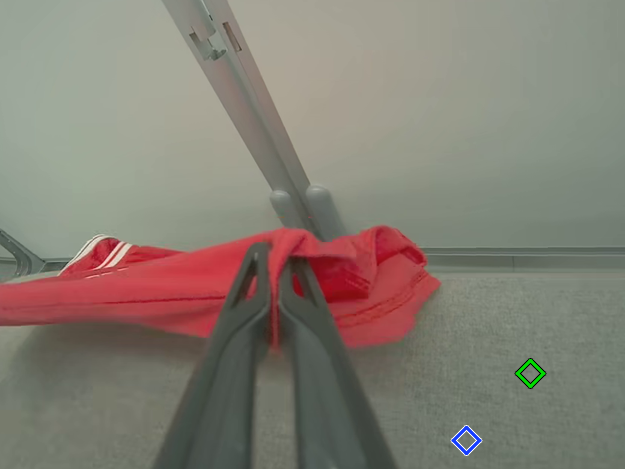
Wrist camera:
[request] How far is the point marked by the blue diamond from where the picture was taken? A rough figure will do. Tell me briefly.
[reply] 21cm or so.
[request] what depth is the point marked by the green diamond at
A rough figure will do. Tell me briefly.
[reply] Close to 23cm.
